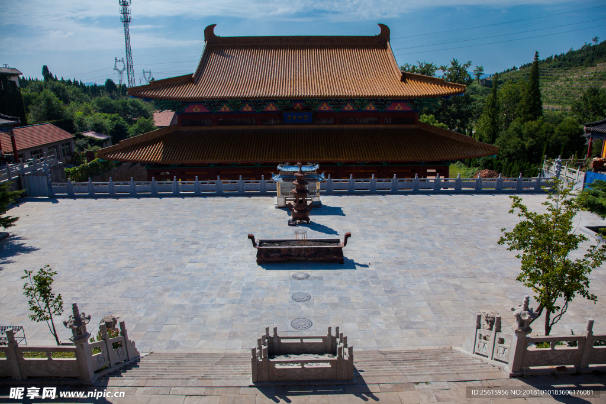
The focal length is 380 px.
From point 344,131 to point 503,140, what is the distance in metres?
21.1

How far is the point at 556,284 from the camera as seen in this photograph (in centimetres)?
799

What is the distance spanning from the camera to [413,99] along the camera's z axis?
24891 millimetres

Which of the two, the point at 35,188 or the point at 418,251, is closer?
the point at 418,251

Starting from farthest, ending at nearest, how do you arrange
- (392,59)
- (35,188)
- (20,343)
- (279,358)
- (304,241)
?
(392,59)
(35,188)
(304,241)
(20,343)
(279,358)

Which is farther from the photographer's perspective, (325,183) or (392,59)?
(392,59)

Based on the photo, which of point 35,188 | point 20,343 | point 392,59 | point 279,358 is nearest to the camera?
point 279,358

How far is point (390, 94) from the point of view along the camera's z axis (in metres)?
23.8

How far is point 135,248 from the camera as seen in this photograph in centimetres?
1496

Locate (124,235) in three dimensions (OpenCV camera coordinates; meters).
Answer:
(-7.69, 1.45, 16.28)

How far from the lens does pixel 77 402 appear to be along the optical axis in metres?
6.91

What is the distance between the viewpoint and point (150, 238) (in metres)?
16.0

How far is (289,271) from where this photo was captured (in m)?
13.1

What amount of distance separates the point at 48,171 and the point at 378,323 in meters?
21.9

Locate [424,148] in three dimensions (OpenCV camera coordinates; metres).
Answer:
(7.58, -3.37, 23.64)

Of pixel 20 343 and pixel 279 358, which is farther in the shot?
pixel 20 343

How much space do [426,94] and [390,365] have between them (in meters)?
19.3

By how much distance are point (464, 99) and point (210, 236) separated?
43.1 m

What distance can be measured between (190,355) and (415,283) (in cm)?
716

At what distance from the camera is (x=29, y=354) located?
8156mm

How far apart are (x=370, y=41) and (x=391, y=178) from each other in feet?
38.8

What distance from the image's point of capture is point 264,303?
1098 cm

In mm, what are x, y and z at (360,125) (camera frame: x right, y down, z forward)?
(3888, -5144, 25438)
